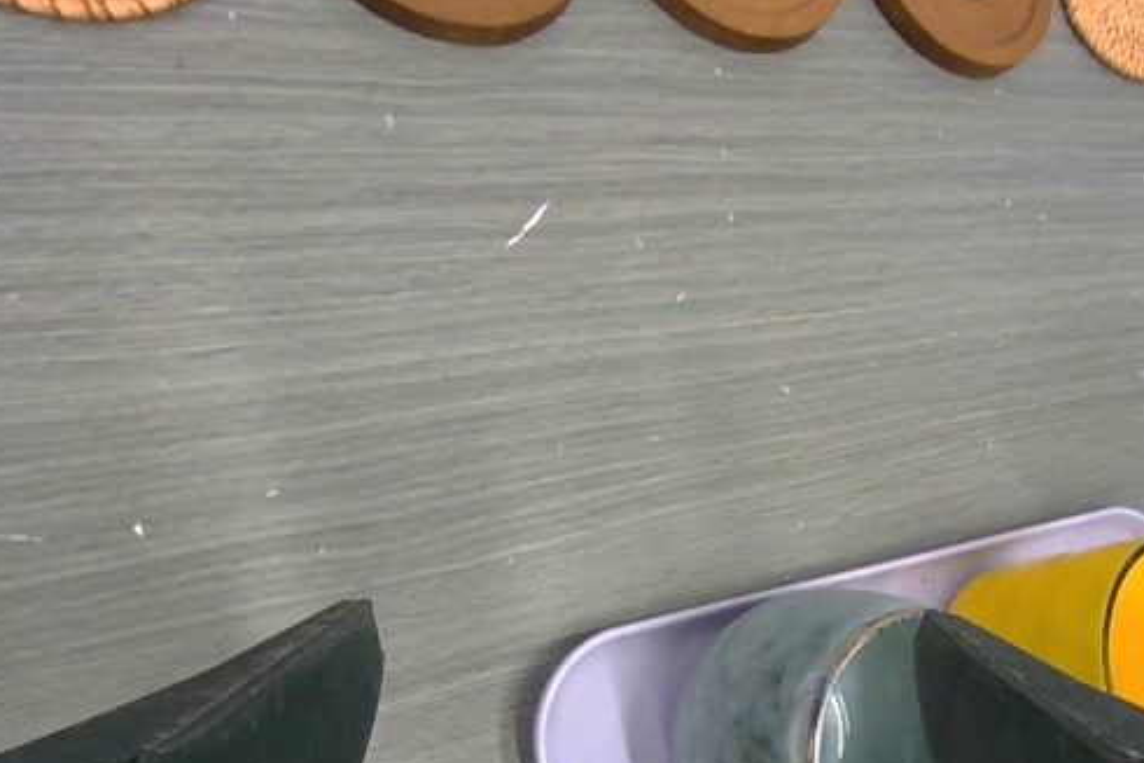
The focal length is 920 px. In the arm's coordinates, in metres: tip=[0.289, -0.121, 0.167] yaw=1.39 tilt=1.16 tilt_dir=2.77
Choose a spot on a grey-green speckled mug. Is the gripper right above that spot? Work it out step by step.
Grey-green speckled mug: pixel (801, 754)
Spot straight below the gripper: (450, 676)
Gap right in the picture ≈ 0.071 m
Gap up in the picture ≈ -0.023 m
Picture right, in the arm's axes = (cos(yaw), sin(yaw)) = (cos(1.39), sin(1.39)) = (0.180, 0.984)
Picture up, in the arm's axes = (-sin(yaw), cos(yaw)) = (-0.984, 0.180)
Move = gap right * picture right + gap up * picture up = 0.071 * (0.180, 0.984) + (-0.023) * (-0.984, 0.180) = (0.035, 0.066) m
Goal = tip + move = (0.289, -0.121) + (0.035, 0.066) = (0.324, -0.055) m
Distance to move = sqrt(0.035^2 + 0.066^2) = 0.075 m
Lined up (within 0.02 m)? 0.075 >= 0.02, so no
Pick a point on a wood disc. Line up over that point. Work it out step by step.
Wood disc: pixel (475, 1)
Spot straight below the gripper: (450, 676)
Gap right in the picture ≈ -0.011 m (as if seen from straight overhead; perspective puts the point's pixel right of the landing spot)
Gap up in the picture ≈ 0.228 m
Picture right, in the arm's axes = (cos(yaw), sin(yaw)) = (cos(1.39), sin(1.39)) = (0.180, 0.984)
Picture up, in the arm's axes = (-sin(yaw), cos(yaw)) = (-0.984, 0.180)
Move = gap right * picture right + gap up * picture up = -0.011 * (0.180, 0.984) + 0.228 * (-0.984, 0.180) = (-0.226, 0.030) m
Goal = tip + move = (0.289, -0.121) + (-0.226, 0.030) = (0.063, -0.091) m
Distance to move = sqrt((-0.226)^2 + 0.030^2) = 0.228 m
Already lined up (within 0.02 m)? 0.228 >= 0.02, so no
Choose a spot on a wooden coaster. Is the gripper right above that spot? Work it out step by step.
Wooden coaster: pixel (972, 12)
Spot straight below the gripper: (450, 676)
Gap right in the picture ≈ 0.216 m
Gap up in the picture ≈ 0.310 m
Picture right, in the arm's axes = (cos(yaw), sin(yaw)) = (cos(1.39), sin(1.39)) = (0.180, 0.984)
Picture up, in the arm's axes = (-sin(yaw), cos(yaw)) = (-0.984, 0.180)
Move = gap right * picture right + gap up * picture up = 0.216 * (0.180, 0.984) + 0.310 * (-0.984, 0.180) = (-0.266, 0.268) m
Goal = tip + move = (0.289, -0.121) + (-0.266, 0.268) = (0.023, 0.147) m
Distance to move = sqrt((-0.266)^2 + 0.268^2) = 0.378 m
Lined up (within 0.02 m)? 0.378 >= 0.02, so no
